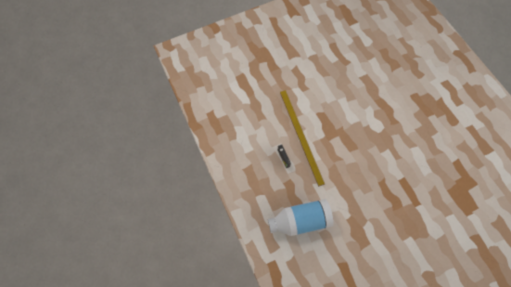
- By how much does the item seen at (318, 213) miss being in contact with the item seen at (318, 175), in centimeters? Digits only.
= 4
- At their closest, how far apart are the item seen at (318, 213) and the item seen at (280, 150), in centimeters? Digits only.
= 9
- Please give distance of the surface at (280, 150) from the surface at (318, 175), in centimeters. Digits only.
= 10
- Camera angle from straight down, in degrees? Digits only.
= 22
